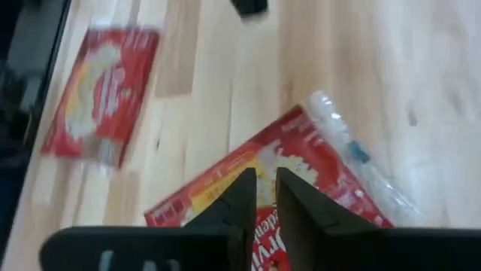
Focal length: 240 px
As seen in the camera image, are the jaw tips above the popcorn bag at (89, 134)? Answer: No.
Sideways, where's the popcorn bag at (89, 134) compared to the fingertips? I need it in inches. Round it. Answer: 7 in to the left.
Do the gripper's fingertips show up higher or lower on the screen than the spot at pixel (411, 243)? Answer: Higher.
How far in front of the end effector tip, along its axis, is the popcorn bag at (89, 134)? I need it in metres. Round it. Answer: Approximately 0.14 m.
